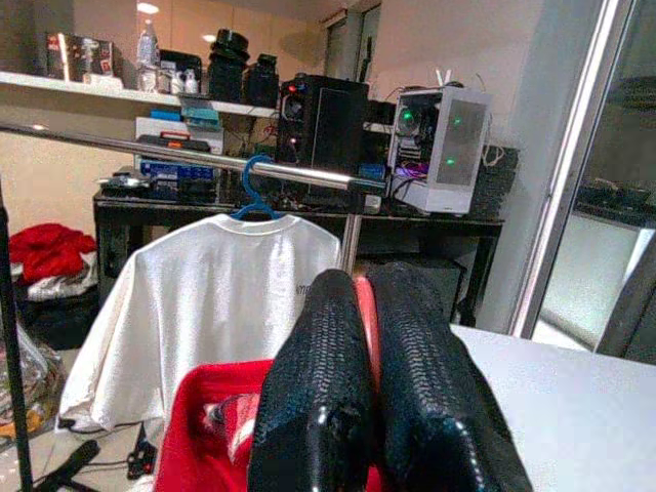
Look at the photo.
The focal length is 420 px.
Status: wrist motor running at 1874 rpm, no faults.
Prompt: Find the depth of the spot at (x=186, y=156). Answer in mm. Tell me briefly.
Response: Around 654 mm.

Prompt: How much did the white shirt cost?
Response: Can't tell from the photo.

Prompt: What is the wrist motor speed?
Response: 1874 rpm

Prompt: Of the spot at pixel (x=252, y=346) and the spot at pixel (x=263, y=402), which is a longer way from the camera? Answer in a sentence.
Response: That would be the spot at pixel (x=252, y=346).

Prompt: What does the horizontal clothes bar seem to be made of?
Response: It seems to be made of shiny metal.

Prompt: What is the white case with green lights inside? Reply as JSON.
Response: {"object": "desktop computer"}

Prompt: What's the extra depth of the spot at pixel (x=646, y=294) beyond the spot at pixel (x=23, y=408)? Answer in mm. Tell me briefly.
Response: 307 mm.

